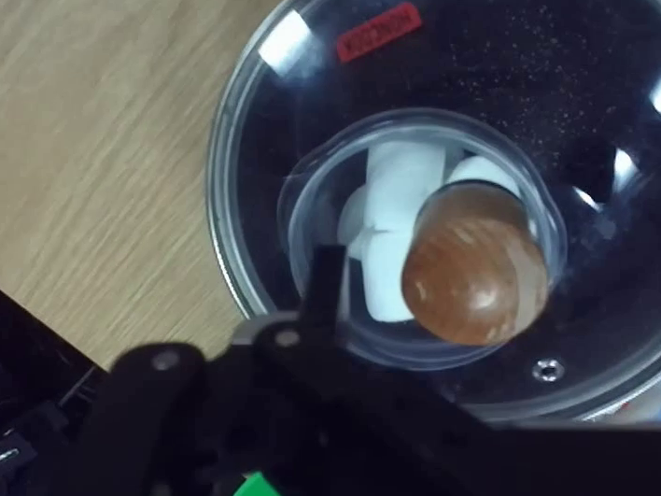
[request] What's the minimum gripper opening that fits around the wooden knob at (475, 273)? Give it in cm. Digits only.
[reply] 3.1
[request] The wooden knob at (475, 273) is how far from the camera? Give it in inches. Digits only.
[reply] 5.9
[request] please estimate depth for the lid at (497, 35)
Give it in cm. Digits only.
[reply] 18.7
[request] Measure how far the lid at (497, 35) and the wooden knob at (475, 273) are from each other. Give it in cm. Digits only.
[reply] 7.1
